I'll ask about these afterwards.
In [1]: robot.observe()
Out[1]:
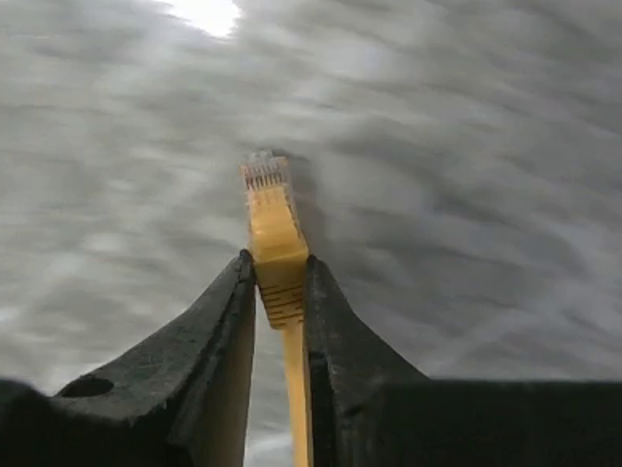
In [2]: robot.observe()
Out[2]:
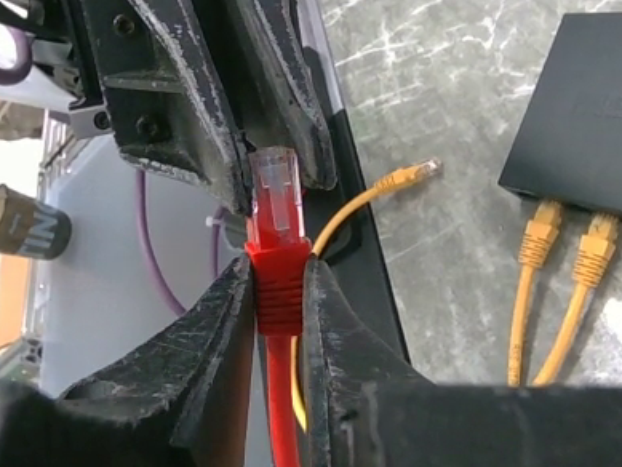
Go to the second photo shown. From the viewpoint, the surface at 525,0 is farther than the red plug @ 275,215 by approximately 24.4 centimeters.
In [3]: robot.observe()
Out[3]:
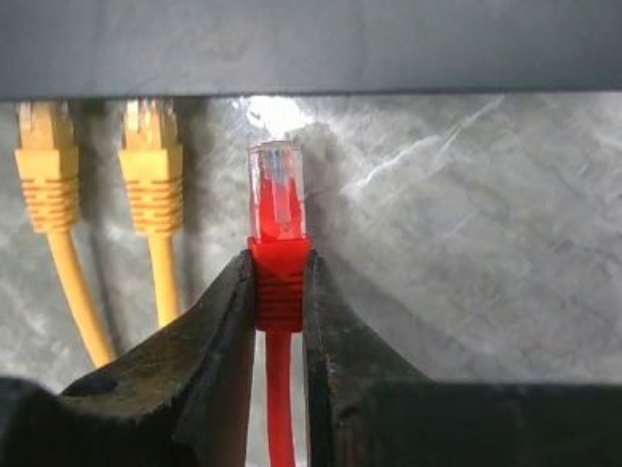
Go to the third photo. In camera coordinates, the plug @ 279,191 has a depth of 13.9 centimeters.
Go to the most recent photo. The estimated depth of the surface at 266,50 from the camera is 12.6 centimeters.
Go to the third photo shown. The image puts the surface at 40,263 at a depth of 18.4 centimeters.
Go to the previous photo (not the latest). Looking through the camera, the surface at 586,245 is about 29.5 centimeters away.
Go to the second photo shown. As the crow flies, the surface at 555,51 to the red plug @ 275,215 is 25.0 centimeters.
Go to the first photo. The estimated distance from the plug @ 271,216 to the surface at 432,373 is 6.5 centimeters.
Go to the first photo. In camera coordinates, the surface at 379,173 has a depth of 14.4 centimeters.
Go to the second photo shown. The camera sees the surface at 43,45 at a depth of 30.5 centimeters.
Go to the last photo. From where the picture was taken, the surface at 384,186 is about 15.3 centimeters away.
